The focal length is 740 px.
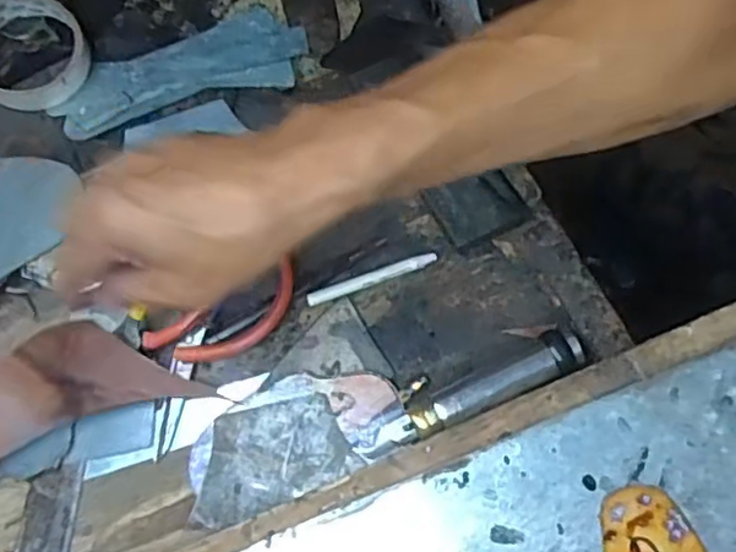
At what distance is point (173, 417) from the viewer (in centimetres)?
45.3

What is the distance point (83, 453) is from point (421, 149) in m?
0.290

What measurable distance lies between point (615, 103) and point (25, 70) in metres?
0.460

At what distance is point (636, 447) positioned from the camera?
39.6 cm

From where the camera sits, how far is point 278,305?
45.8cm

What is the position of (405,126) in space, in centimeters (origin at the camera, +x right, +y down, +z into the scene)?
(1.6, -6.2, 30.5)

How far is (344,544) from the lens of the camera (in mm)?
397

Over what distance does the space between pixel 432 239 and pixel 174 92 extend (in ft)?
0.764

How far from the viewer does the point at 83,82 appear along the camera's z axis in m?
0.563

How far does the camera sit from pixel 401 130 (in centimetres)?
30.4

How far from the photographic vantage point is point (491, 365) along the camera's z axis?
17.53 inches

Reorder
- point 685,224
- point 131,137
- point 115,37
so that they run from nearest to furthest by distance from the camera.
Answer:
point 131,137 → point 115,37 → point 685,224

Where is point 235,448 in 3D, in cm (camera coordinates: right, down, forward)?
(-7.9, 10.4, 44.2)

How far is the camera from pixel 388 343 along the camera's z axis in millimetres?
460

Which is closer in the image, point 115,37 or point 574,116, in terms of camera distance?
point 574,116

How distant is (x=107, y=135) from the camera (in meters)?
0.552

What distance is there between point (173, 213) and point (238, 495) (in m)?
0.203

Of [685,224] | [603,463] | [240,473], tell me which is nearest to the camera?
[603,463]

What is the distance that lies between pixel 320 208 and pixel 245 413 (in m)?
0.187

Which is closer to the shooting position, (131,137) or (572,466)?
(572,466)

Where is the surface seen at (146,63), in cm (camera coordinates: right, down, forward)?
(-17.2, -16.5, 57.1)

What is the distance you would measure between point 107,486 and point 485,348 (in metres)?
0.244

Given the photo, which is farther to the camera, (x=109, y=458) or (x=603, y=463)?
(x=109, y=458)
